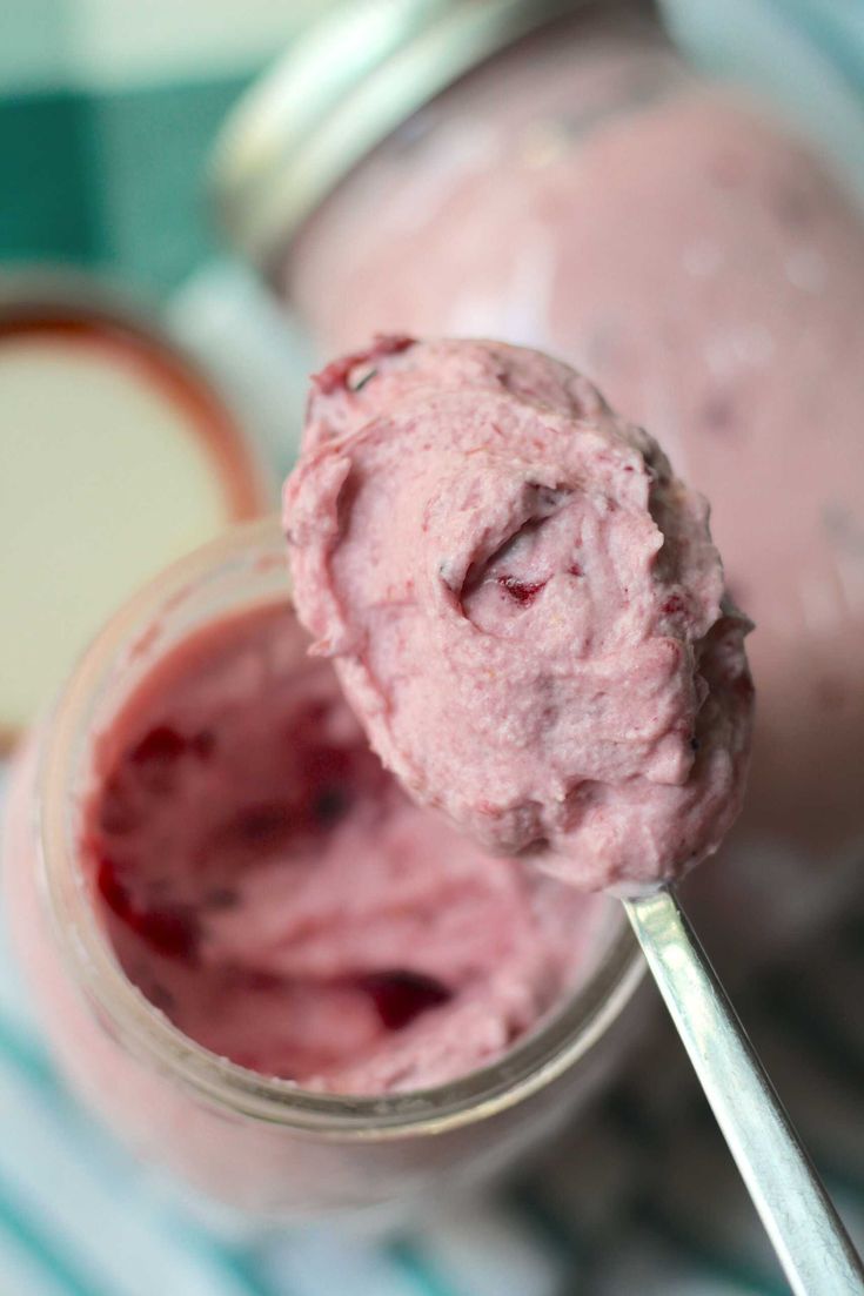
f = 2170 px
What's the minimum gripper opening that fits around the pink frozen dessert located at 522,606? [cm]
4 centimetres
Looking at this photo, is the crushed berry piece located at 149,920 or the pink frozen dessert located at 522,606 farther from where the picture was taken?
the crushed berry piece
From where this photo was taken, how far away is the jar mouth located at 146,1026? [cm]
24 centimetres
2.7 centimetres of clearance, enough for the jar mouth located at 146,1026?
no
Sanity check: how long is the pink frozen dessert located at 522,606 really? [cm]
6 centimetres
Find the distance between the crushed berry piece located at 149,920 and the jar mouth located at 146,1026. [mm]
21 millimetres
